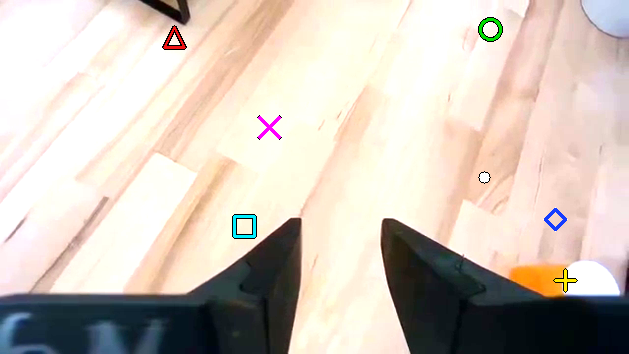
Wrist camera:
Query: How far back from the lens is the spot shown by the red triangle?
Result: The range from the camera to the spot shown by the red triangle is 30.3 centimeters.
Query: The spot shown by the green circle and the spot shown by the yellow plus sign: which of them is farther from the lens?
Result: Seen from the camera, of the spot shown by the green circle and the spot shown by the yellow plus sign the further one is the spot shown by the green circle.
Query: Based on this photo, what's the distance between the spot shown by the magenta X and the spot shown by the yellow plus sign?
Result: The distance of the spot shown by the magenta X from the spot shown by the yellow plus sign is about 27.7 centimeters.
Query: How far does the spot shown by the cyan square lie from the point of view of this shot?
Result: Measured from the camera, the spot shown by the cyan square is 27.1 centimeters away.
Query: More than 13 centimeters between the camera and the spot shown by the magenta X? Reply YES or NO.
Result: YES
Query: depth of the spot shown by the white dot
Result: The scene depth at the spot shown by the white dot is 33.0 centimeters.
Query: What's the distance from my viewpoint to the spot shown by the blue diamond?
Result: The estimated depth of the spot shown by the blue diamond from the camera is 33.4 centimeters.
